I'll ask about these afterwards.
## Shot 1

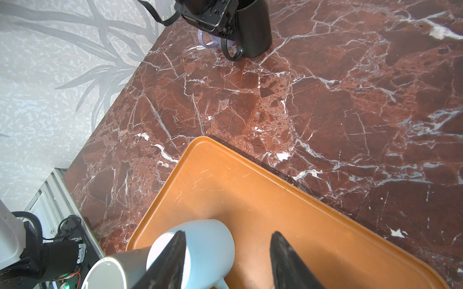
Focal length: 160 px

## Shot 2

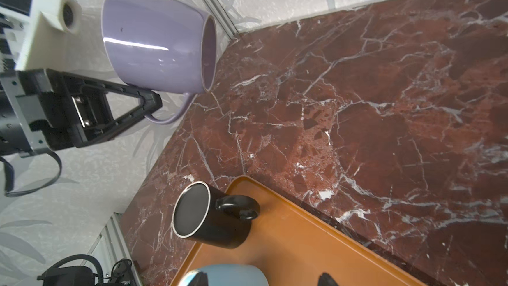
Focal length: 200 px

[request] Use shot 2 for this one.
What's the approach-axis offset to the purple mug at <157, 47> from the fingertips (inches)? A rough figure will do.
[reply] about 6 inches
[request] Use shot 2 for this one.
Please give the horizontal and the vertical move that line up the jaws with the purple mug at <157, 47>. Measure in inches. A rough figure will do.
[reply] left 4 inches; up 4 inches
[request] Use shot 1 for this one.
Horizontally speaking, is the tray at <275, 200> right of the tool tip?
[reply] yes
